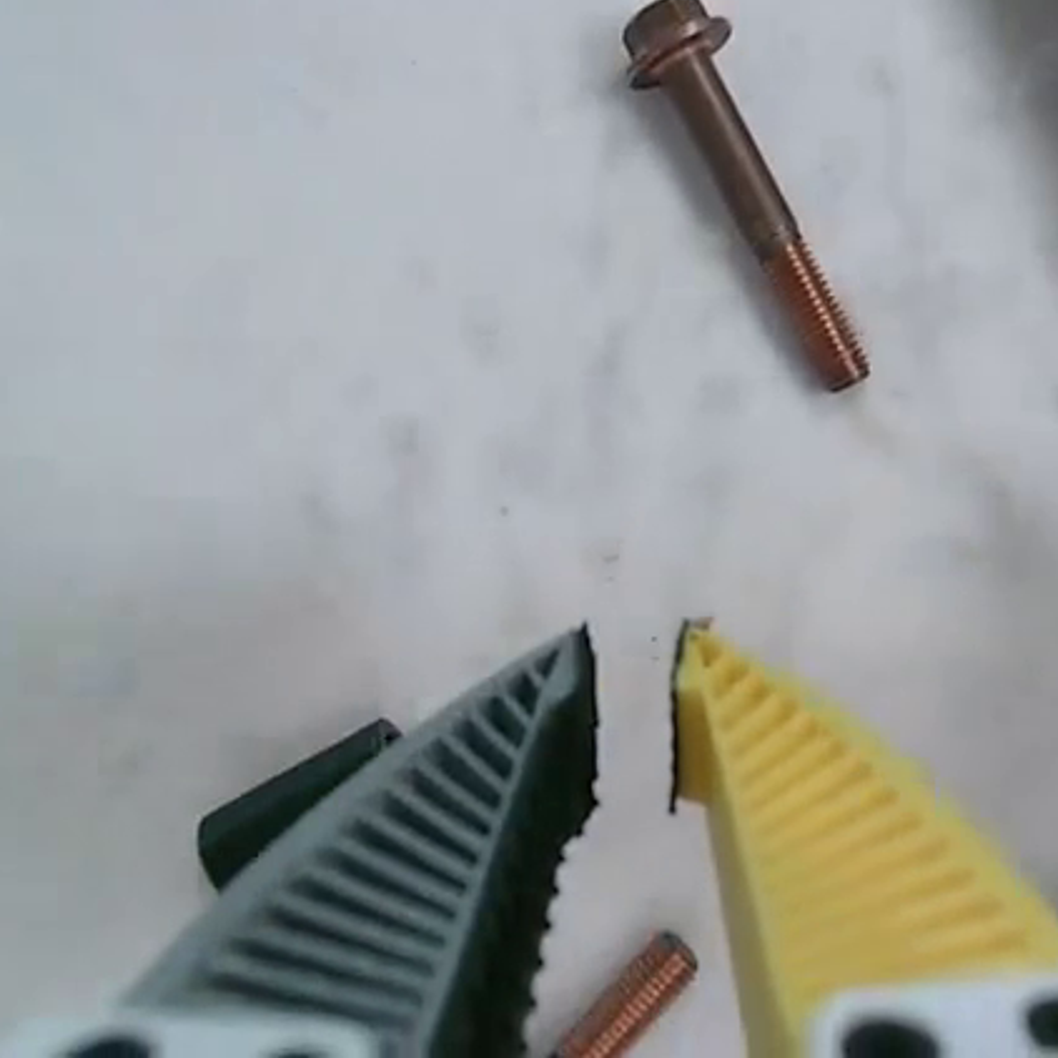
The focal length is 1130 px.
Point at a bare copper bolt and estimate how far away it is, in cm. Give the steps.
Position in the image: (673, 36)
Opposite edges: (658, 1), (795, 333)
Size in pixels = √((795 − 658)² + (333 − 1)²) = 359 px
Actual size ≈ 6.5 cm
Depth = focal length × actual size / size in pixels = 1130 × 6.5 / 359 = 20.5 cm
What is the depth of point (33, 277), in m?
0.208
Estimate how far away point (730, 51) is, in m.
0.217
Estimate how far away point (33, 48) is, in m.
0.213
